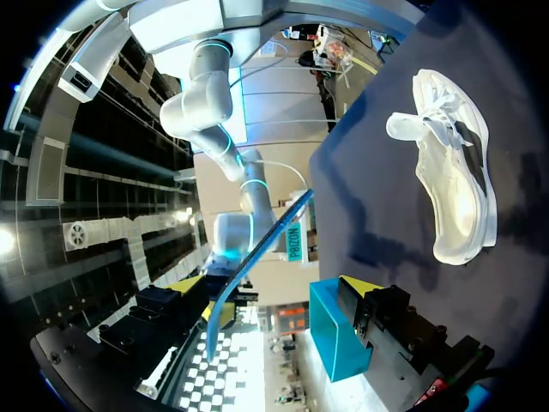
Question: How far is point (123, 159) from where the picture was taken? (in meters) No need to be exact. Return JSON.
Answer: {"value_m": 3.2}

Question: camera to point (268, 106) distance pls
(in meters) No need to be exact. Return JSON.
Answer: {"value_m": 2.1}

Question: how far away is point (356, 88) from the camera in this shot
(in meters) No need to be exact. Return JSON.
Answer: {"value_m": 1.5}

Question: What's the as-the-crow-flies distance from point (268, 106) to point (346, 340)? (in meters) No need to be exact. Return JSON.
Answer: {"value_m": 2.5}

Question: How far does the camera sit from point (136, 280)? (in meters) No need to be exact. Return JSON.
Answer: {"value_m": 3.7}

